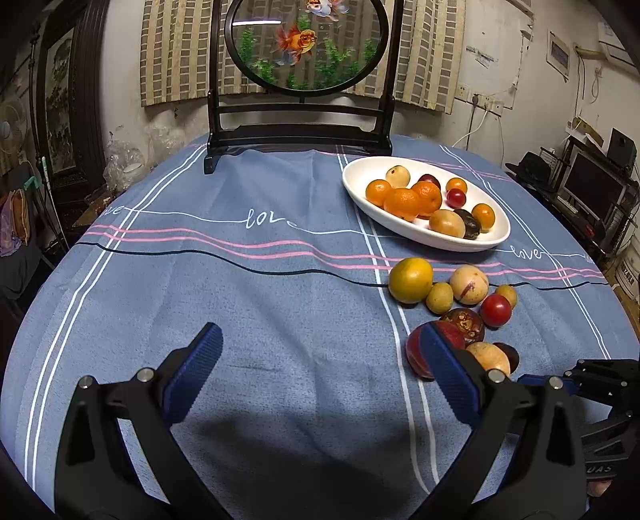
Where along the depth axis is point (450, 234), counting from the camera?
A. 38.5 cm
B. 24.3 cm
B
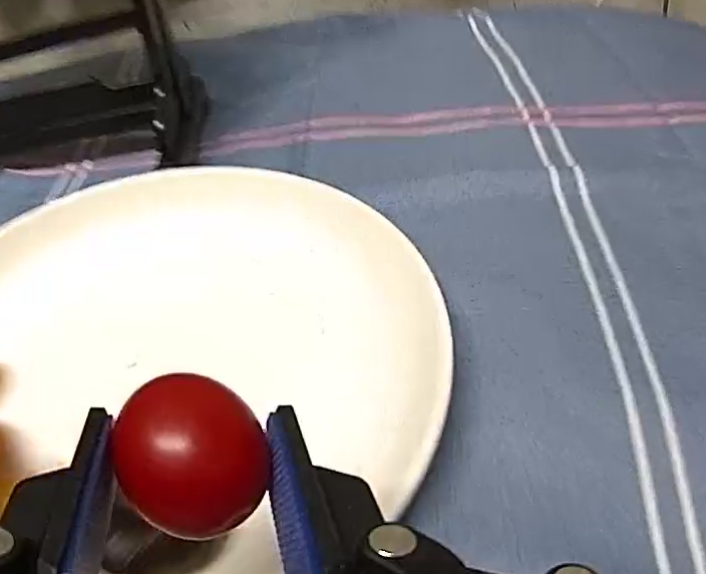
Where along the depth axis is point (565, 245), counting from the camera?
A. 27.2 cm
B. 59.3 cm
A
